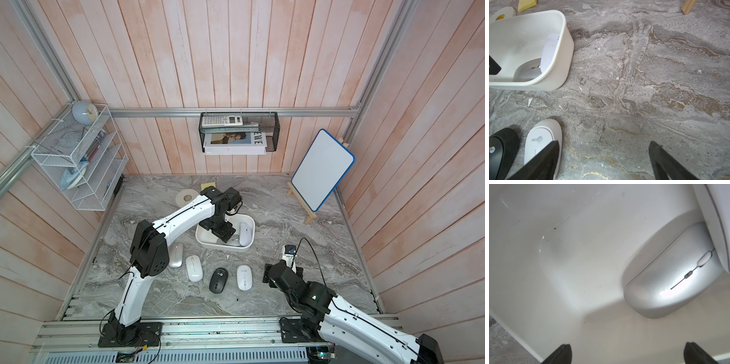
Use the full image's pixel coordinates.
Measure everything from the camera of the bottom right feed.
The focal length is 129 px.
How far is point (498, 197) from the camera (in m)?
0.082
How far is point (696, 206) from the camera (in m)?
0.117
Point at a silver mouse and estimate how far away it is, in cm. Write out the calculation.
Location: (670, 280)
Edges: (658, 255), (697, 295)
Apparent size = sqrt((697 - 658)^2 + (295 - 255)^2) = 56 px
Actual size: about 6.1 cm
Distance = focal length * actual size / apparent size = 129 * 6.1 / 56 = 14.1 cm
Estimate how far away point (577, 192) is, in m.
0.119
